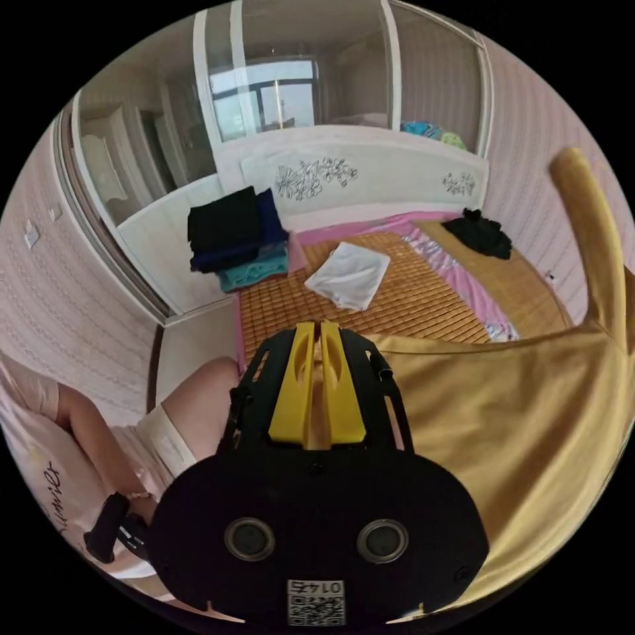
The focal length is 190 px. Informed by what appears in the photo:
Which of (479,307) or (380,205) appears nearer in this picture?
(479,307)

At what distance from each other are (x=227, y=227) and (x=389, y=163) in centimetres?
89.4

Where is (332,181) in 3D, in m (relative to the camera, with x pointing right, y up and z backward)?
(0.066, 0.709, -0.766)

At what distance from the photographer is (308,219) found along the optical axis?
905 mm

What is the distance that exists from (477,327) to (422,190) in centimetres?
91.3

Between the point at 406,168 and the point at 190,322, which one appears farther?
the point at 190,322

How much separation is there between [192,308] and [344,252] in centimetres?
129.1

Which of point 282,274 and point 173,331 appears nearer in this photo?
point 282,274

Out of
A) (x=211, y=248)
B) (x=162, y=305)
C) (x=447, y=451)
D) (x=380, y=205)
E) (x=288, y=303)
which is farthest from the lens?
(x=162, y=305)

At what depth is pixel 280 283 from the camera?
2.351ft

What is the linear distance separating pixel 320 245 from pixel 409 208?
687 mm

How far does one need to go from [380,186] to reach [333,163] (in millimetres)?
300

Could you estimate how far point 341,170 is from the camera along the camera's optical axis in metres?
0.726

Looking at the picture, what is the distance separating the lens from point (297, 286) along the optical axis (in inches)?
27.51

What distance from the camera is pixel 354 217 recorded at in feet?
3.141

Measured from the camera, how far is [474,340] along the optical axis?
50.8 centimetres

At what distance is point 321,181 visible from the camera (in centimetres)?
75.3

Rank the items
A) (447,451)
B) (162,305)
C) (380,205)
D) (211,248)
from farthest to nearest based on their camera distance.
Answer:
(162,305)
(380,205)
(211,248)
(447,451)

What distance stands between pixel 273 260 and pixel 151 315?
1481mm

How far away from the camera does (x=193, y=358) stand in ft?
3.990

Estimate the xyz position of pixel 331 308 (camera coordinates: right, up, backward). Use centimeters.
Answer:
(4.3, 5.3, -62.3)

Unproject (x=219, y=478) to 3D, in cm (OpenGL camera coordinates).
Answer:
(-2.9, -4.5, -3.9)

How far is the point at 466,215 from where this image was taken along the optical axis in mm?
960
